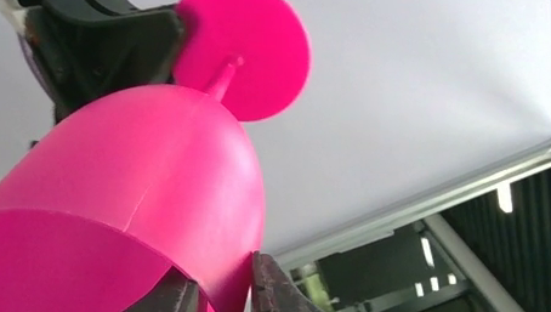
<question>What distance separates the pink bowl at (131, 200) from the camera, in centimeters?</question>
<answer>12.0 cm</answer>
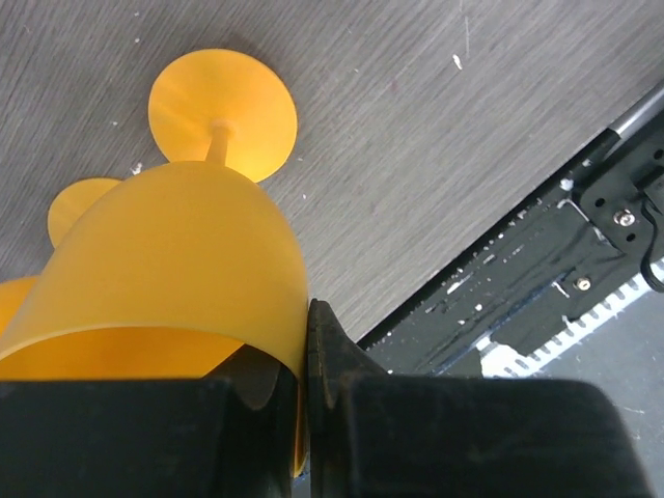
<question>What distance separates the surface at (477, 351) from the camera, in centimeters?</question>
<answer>34.8 cm</answer>
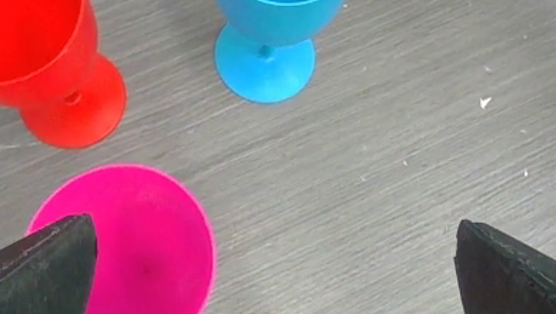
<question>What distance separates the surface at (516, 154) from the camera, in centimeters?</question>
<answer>47.0 cm</answer>
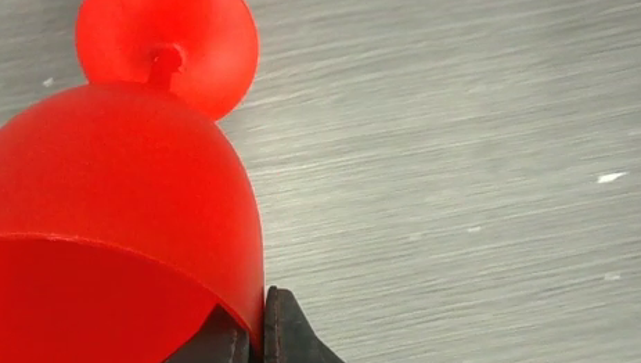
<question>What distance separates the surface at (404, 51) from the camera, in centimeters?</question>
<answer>31.6 cm</answer>
